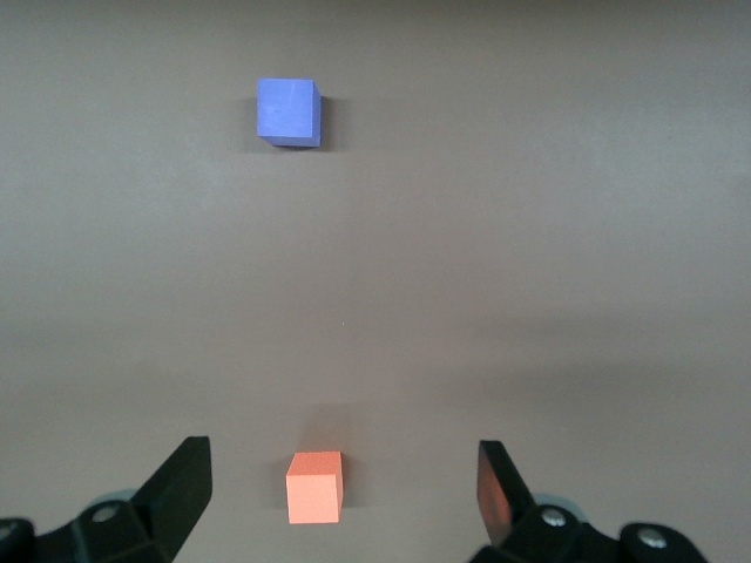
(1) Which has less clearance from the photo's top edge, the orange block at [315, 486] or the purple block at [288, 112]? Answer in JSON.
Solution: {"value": "the purple block"}
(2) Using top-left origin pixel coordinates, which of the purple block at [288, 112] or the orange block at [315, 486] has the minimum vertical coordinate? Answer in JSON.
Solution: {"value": "the purple block"}
